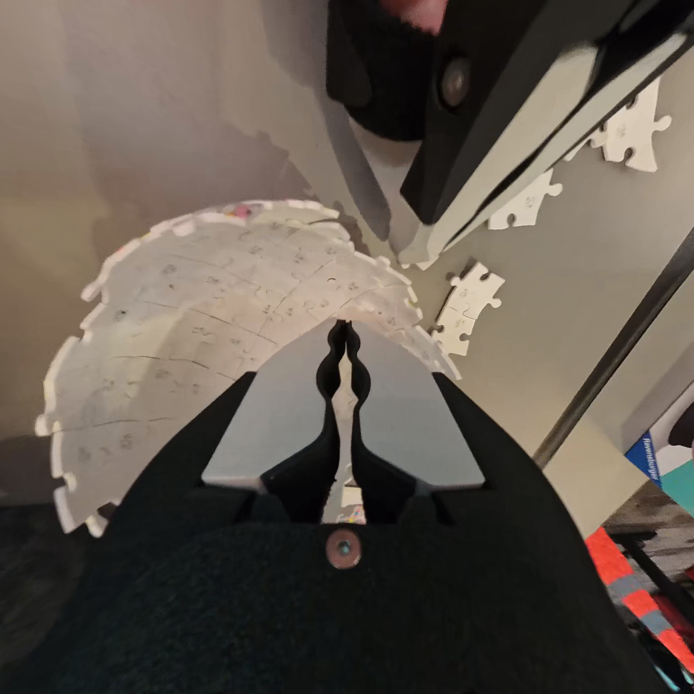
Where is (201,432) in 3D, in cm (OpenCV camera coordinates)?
(-3.7, 2.2, 7.3)

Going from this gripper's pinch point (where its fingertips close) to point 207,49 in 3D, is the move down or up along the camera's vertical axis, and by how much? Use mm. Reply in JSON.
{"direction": "up", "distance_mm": 101}

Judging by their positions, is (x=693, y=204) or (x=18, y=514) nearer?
(x=693, y=204)

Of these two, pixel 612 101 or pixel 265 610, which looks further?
pixel 612 101

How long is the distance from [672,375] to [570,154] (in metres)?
0.227

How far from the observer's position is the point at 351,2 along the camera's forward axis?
0.189ft

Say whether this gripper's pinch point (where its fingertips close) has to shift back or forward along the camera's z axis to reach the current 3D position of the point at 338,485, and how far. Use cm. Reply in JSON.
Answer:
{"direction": "forward", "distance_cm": 4.4}

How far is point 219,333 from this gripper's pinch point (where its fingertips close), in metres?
0.064

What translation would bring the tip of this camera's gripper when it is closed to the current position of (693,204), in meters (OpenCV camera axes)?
(0.201, -0.072, 0.025)

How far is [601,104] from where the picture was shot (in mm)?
77

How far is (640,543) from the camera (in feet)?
7.331

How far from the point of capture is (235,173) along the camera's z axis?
0.425 feet

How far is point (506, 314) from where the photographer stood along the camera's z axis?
18.9cm

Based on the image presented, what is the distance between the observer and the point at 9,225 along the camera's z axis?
12.7cm

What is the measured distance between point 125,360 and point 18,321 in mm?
94

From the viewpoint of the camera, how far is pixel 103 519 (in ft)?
0.283

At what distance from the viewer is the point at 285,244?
11.9 centimetres

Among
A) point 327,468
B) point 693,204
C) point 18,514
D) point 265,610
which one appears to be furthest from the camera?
point 18,514

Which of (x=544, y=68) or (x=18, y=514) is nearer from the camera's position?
(x=544, y=68)

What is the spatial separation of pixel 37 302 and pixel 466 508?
20.3cm

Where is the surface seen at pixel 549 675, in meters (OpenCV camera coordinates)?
(0.026, 0.042, 0.038)

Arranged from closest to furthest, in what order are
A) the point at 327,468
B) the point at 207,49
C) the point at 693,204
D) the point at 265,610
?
the point at 265,610 < the point at 327,468 < the point at 207,49 < the point at 693,204

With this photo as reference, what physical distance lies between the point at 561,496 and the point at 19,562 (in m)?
0.484

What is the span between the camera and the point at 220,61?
0.111 metres

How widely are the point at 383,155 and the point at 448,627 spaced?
0.114 metres

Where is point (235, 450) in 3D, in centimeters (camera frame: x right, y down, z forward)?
(-2.6, 2.5, 6.9)

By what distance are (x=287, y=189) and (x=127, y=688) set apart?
152 mm
